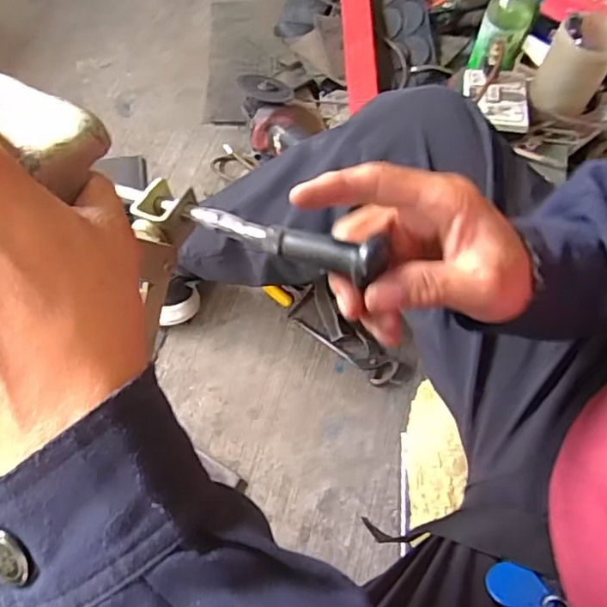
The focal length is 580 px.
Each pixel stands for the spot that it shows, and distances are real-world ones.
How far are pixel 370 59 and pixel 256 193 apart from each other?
0.423m

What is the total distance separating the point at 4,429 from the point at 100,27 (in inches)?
46.56

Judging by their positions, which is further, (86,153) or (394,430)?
(394,430)

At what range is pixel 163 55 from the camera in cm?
114.8

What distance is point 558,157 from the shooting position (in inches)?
32.79

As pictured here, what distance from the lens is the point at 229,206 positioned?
719 millimetres

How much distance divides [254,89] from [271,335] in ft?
1.345

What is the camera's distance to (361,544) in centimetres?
72.0

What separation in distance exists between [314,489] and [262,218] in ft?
1.160

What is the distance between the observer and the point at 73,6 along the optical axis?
116.9 cm

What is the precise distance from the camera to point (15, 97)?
237 millimetres

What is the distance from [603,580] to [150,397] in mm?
262

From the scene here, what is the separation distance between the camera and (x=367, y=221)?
34.5cm

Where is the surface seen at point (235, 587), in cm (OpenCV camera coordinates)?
(-2.1, 8.8, 17.1)

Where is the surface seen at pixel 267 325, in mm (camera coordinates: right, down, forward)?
(-58, 37, 859)

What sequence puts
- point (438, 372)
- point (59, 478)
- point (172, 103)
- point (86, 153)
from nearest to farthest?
point (59, 478) < point (86, 153) < point (438, 372) < point (172, 103)

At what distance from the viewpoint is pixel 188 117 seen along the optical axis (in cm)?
107.0

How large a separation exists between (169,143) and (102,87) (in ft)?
0.615

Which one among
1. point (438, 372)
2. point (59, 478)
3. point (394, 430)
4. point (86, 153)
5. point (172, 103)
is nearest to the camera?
point (59, 478)

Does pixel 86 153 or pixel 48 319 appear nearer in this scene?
pixel 48 319

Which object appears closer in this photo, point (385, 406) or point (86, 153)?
point (86, 153)

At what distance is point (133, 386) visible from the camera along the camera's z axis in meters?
0.182

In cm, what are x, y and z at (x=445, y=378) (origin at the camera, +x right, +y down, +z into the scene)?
(12.5, 7.1, 54.4)
